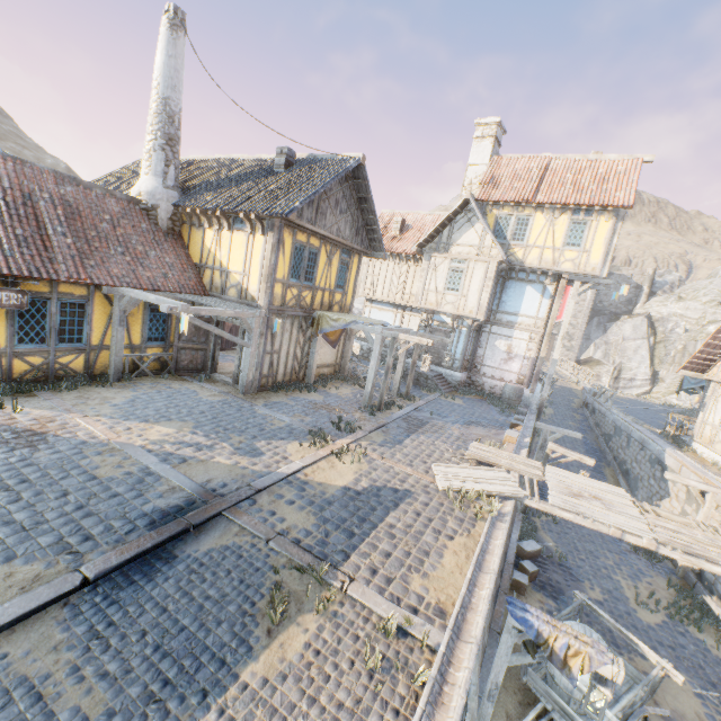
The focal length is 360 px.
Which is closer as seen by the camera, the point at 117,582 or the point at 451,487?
the point at 117,582

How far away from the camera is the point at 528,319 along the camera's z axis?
18609 millimetres

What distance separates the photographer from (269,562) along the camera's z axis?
5.29 metres

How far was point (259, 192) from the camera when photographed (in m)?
12.2

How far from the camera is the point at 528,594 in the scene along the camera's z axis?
10.2 metres

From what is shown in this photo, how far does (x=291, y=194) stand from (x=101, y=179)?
12119mm

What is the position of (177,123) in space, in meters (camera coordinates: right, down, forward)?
(-6.48, -8.40, 12.77)

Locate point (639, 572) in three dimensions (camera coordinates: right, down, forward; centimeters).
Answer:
(946, 721, 1223)

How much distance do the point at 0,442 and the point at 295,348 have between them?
8.58 metres

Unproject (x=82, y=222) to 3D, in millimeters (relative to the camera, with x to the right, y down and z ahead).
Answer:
(-8185, -4067, 10625)

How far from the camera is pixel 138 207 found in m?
12.5

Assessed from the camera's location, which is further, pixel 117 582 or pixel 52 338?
pixel 52 338

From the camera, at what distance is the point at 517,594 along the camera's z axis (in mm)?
10164

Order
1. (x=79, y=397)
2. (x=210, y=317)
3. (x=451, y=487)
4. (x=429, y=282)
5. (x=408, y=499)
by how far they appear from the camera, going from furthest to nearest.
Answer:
(x=429, y=282) > (x=210, y=317) > (x=79, y=397) > (x=451, y=487) > (x=408, y=499)

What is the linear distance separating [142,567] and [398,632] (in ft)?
11.3

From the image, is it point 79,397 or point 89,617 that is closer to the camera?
point 89,617

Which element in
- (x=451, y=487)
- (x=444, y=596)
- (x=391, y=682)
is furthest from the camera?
(x=451, y=487)

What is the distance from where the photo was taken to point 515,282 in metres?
18.8

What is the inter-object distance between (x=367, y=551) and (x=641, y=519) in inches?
265

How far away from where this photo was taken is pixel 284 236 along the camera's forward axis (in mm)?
11945

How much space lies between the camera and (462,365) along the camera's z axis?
19562 mm

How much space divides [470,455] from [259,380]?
7364 millimetres

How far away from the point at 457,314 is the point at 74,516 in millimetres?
17434
